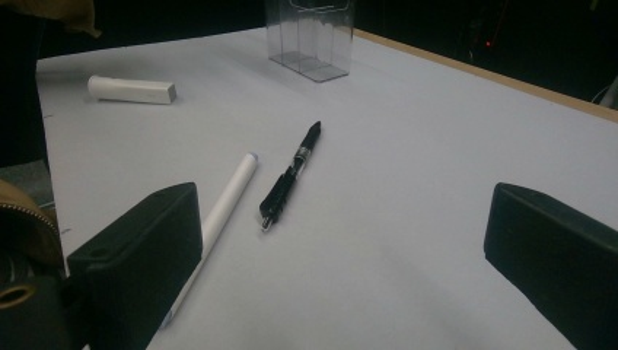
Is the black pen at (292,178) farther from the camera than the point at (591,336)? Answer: yep
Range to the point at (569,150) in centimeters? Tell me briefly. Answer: Around 29.1 centimetres.
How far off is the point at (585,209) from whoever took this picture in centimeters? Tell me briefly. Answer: It's about 22.9 centimetres away.
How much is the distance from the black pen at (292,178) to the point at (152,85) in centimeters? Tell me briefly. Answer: Around 21.7 centimetres, point to point.
